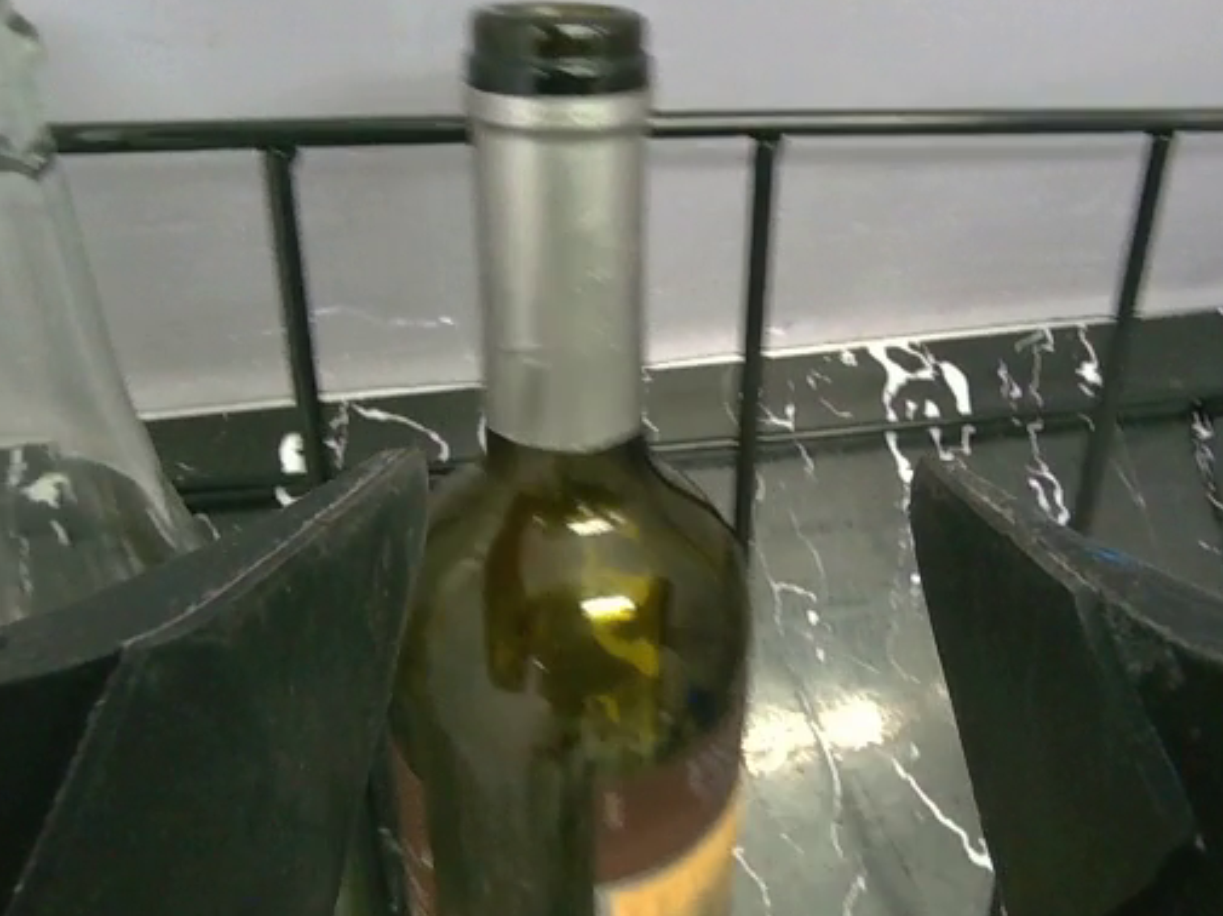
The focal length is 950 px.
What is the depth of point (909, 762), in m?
0.335
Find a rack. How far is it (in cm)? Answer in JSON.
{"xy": [279, 141], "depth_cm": 15.4}
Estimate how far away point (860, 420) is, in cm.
38.2
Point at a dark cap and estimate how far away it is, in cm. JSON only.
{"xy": [534, 49], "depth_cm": 12.9}
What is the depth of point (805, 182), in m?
0.293
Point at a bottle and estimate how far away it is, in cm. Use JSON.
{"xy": [570, 670], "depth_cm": 15.9}
